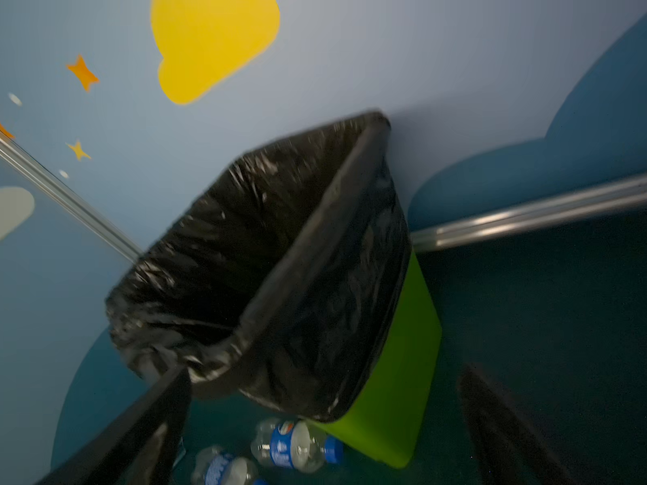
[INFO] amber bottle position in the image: No amber bottle in this image.
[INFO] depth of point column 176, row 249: 38.4cm.
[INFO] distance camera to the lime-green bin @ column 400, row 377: 36.1cm.
